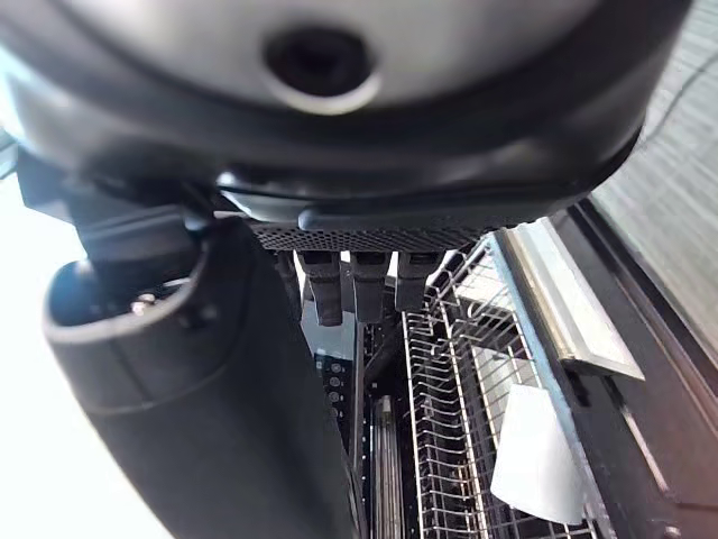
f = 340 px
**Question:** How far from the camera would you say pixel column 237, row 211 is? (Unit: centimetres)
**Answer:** 6.4cm.

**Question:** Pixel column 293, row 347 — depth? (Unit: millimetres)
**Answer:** 66mm.

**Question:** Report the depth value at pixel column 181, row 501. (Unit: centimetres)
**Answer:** 5.7cm.

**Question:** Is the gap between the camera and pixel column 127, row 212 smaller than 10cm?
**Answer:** Yes.

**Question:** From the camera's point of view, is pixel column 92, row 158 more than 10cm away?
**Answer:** No.

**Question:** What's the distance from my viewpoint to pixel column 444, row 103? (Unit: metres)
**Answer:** 0.046m.

